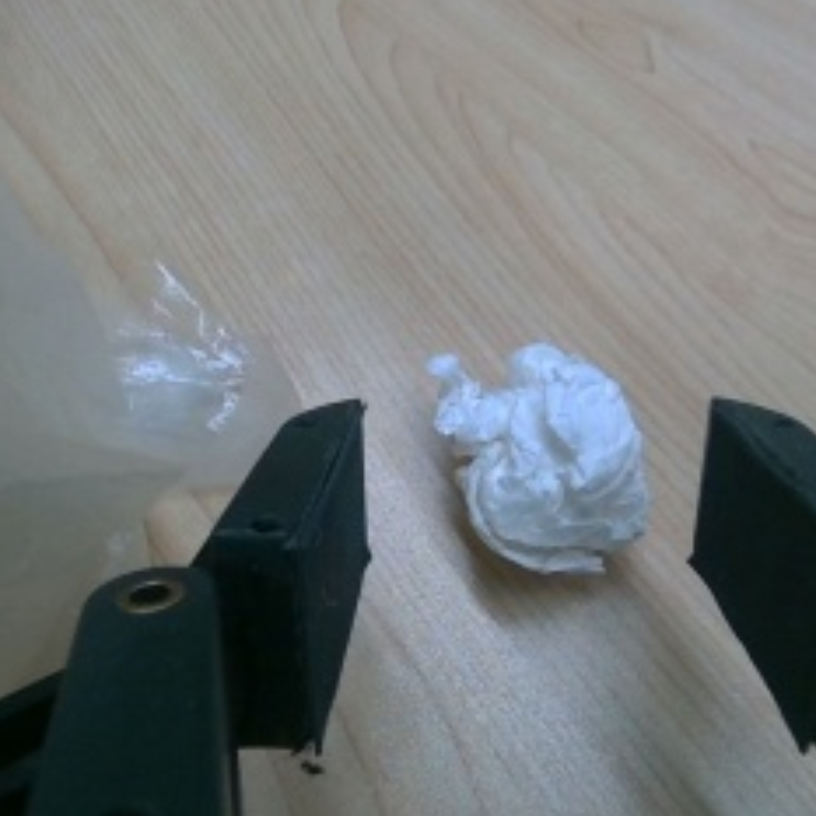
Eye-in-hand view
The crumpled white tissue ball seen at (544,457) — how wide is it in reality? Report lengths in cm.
2.9 centimeters
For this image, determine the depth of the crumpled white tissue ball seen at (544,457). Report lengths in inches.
4.7 inches
